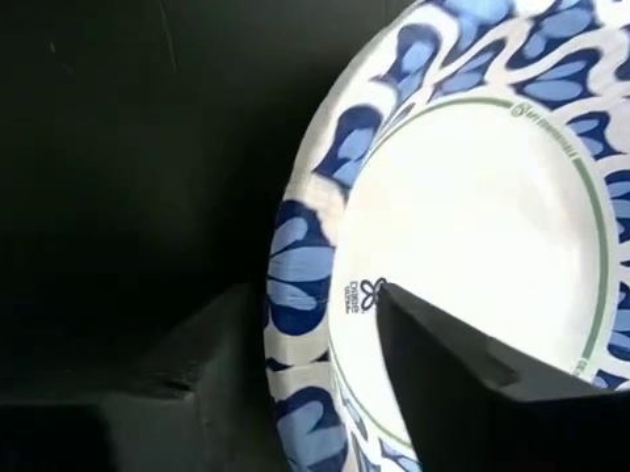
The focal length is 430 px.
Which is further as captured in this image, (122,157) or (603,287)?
(603,287)

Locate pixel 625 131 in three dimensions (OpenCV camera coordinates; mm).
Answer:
(106, -36, 154)

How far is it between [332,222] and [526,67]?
8.7 centimetres

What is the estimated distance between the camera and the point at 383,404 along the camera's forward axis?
12.8 centimetres

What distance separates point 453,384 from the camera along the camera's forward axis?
0.236 ft

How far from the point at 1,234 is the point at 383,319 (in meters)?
0.098

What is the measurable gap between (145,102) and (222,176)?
0.096ft

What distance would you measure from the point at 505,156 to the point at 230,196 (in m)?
0.097

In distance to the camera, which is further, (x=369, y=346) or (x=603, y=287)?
(x=603, y=287)

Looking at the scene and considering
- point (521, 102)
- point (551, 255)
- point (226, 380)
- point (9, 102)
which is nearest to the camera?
point (226, 380)

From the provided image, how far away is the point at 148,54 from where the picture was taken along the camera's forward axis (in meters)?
0.116

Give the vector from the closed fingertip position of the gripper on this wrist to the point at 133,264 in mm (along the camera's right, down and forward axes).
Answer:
(-52, -11, 5)

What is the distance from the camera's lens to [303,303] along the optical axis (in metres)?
0.091

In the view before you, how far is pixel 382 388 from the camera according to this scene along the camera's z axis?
129 mm

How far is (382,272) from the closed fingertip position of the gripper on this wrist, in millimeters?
27

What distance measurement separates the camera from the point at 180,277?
0.393ft

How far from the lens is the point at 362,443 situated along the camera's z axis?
11.6cm

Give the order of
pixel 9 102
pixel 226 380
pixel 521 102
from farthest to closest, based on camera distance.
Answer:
pixel 521 102, pixel 9 102, pixel 226 380

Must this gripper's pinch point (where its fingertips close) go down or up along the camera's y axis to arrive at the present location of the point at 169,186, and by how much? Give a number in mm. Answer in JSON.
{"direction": "up", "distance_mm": 33}

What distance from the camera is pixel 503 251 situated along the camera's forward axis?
0.158 meters

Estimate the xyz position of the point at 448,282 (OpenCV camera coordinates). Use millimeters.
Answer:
(44, 16, 146)

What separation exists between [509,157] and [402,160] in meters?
0.050

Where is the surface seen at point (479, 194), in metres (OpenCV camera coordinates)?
(0.056, -0.014, 0.152)

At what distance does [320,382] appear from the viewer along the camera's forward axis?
94mm

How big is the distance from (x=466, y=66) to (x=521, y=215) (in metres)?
0.064

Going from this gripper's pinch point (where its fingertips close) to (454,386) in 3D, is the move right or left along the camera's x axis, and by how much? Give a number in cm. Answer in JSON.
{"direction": "right", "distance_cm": 2.0}

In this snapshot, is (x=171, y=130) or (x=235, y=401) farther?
(x=171, y=130)
